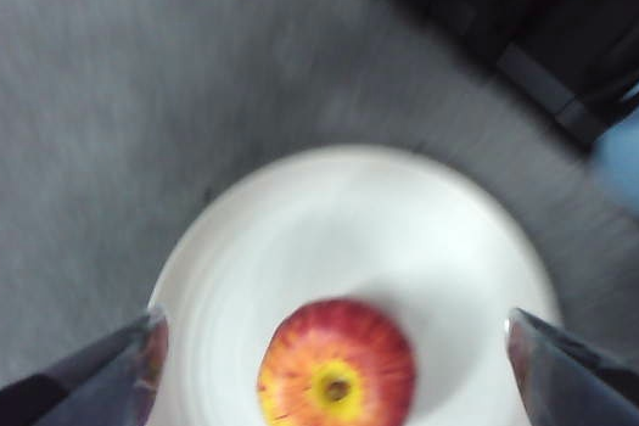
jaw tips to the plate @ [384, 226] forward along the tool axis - 0.154 m
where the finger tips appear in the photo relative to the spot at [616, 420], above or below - above
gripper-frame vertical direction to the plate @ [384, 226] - down
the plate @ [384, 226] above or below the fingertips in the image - above
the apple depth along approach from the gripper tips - 0.064 m
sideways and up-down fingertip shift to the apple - left 0.001 m, then down 0.059 m
